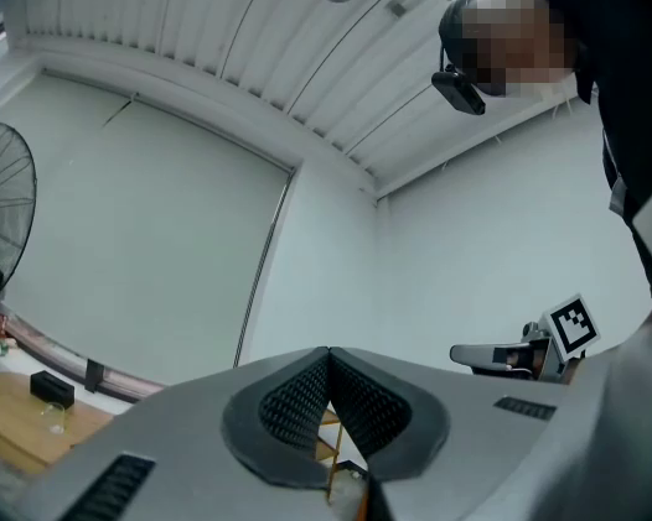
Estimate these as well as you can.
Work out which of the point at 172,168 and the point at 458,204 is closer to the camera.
The point at 172,168

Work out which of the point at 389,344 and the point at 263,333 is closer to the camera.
The point at 263,333

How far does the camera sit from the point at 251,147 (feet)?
4.7ft

